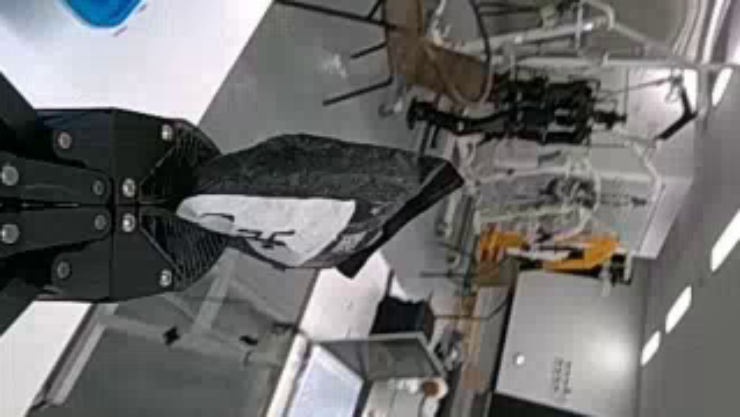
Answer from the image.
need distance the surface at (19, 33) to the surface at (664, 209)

Around 7.3m.

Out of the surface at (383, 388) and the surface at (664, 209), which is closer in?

The surface at (383, 388).

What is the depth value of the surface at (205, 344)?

Around 1.2m.

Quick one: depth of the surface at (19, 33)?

Around 0.4m.

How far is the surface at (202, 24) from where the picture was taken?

Around 0.6m.

